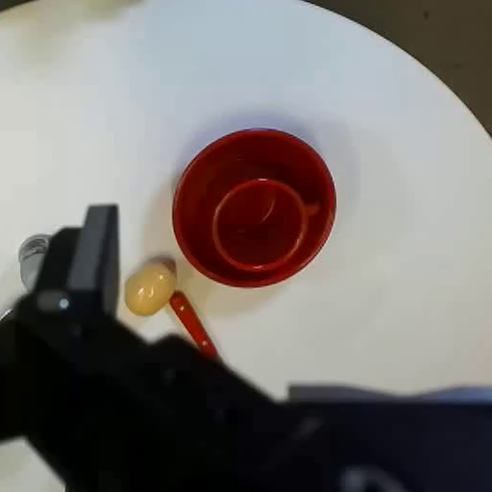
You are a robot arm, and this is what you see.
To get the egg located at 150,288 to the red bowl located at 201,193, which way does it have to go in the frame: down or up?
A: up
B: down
A
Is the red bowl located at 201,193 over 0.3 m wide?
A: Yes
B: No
B
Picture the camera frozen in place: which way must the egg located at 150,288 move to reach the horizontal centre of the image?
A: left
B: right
B
